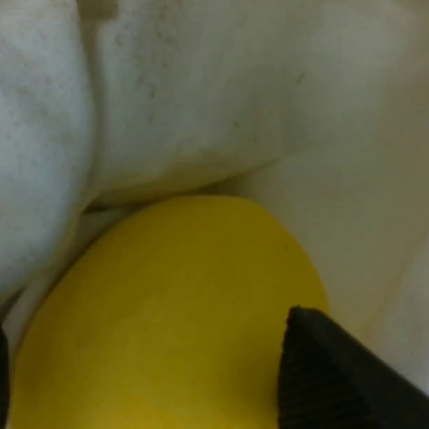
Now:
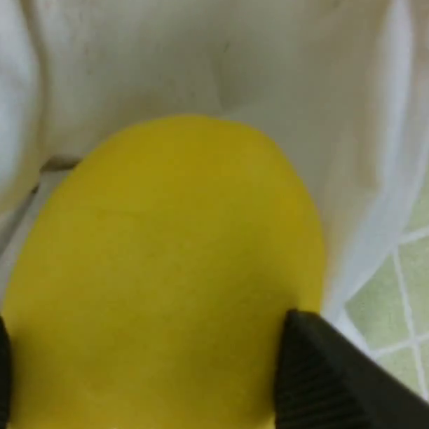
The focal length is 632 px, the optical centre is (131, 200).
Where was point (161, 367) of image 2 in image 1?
out of view
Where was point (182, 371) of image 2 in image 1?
out of view
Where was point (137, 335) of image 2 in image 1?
out of view
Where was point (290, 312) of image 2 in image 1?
on the gripper
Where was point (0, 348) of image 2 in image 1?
on the gripper
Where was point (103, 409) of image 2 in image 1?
out of view
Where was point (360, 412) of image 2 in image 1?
on the gripper
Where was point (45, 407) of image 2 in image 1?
out of view
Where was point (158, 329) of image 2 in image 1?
out of view
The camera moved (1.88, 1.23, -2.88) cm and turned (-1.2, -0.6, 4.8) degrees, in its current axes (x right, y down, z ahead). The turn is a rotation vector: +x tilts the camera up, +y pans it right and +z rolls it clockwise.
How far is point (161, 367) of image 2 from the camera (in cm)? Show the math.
In image 1: out of view, so can't triangulate
Depth by eye: about 10.7 cm
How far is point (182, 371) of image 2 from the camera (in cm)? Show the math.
In image 1: out of view, so can't triangulate
Depth by eye: about 10.7 cm
